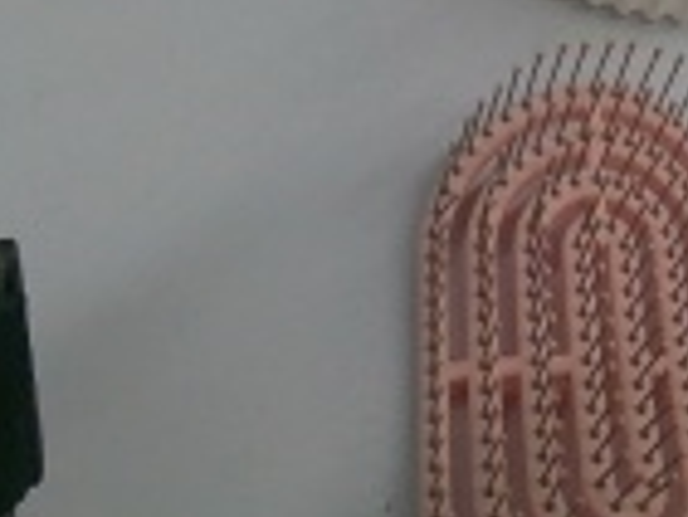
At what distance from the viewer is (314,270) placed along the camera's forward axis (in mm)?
226

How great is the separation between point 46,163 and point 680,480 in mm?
149

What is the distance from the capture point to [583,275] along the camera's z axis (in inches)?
8.27

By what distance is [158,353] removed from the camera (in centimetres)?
21.9

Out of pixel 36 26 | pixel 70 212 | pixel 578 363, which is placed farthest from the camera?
pixel 36 26

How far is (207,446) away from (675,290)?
0.10 meters

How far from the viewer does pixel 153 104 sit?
0.25 m

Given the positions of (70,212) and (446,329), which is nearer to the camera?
(446,329)

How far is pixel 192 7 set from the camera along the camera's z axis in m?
0.26

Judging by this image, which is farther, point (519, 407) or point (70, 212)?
point (70, 212)

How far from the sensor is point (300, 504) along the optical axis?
203 millimetres

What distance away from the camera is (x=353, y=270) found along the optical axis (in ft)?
0.74

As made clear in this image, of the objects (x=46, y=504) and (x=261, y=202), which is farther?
(x=261, y=202)

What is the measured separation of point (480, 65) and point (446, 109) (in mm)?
16

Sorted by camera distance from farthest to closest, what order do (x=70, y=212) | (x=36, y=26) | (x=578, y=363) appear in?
(x=36, y=26) > (x=70, y=212) > (x=578, y=363)

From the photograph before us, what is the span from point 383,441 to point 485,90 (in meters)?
0.09

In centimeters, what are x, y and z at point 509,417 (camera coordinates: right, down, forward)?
(3.2, 3.0, 20.2)

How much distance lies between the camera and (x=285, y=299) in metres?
0.22

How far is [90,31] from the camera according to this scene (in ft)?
0.85

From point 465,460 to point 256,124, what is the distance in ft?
0.30

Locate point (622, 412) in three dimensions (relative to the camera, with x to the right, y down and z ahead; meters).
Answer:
(0.052, 0.029, 0.195)

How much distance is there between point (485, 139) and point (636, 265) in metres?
0.04

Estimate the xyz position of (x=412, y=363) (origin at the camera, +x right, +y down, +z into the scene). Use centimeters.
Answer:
(1.4, 2.1, 21.6)
